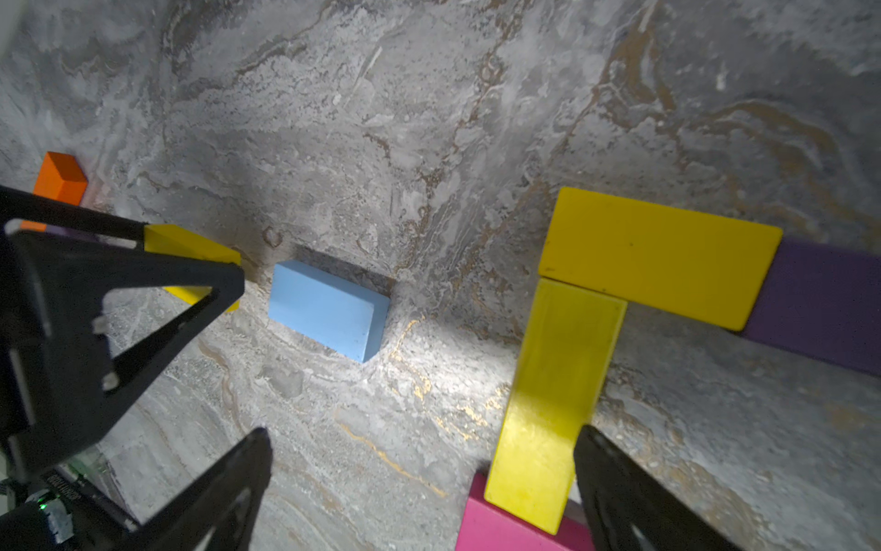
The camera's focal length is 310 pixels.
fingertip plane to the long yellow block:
2.0 cm
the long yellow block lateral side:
right
